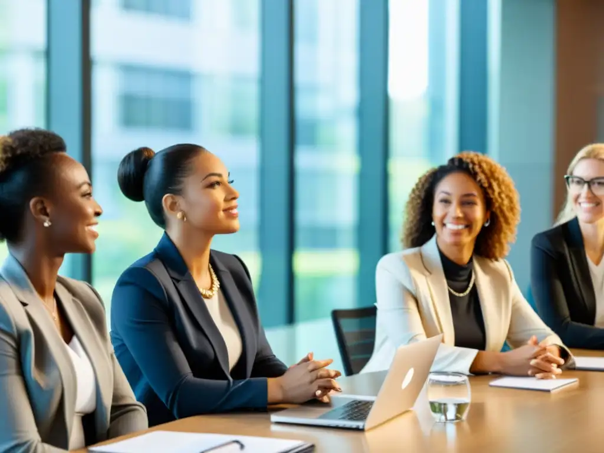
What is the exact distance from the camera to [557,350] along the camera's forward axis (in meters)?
2.99

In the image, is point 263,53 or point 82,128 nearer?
point 82,128

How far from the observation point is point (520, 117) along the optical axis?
6.47 metres

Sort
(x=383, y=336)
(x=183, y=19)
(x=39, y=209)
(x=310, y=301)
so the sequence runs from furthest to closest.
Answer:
1. (x=310, y=301)
2. (x=183, y=19)
3. (x=383, y=336)
4. (x=39, y=209)

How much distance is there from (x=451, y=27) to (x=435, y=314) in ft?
13.3

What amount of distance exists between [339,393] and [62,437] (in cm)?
81

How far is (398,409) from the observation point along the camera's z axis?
217 cm

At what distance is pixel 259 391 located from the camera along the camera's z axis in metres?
2.25

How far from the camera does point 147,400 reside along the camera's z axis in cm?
248

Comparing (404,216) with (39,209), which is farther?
(404,216)

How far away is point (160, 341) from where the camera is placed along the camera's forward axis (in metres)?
2.37

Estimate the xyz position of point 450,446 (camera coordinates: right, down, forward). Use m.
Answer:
(0.31, 0.46, 1.88)

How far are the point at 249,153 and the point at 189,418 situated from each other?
297cm

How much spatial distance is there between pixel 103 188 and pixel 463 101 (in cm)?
356

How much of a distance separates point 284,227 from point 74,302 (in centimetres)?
299

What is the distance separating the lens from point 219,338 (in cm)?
252

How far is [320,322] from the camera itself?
5.49 m

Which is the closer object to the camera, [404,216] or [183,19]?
[404,216]

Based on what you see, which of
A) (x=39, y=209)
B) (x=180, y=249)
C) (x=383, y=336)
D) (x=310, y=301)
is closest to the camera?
(x=39, y=209)

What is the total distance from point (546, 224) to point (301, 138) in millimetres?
2191

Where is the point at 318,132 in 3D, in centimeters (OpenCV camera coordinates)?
(10, -57, 543)

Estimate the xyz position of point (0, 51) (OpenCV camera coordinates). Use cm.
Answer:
(-124, -72, 367)

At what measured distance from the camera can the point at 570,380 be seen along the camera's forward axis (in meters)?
2.72
